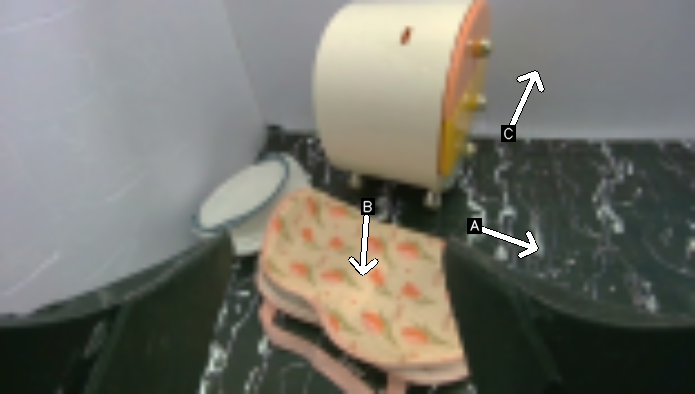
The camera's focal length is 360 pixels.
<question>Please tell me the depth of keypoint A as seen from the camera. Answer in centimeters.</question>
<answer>It's 45.3 cm away.</answer>
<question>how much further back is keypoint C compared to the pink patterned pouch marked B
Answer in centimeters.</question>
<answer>It's 13.8 cm deeper.</answer>
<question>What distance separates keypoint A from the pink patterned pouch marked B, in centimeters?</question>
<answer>Looks like 23.0 cm.</answer>
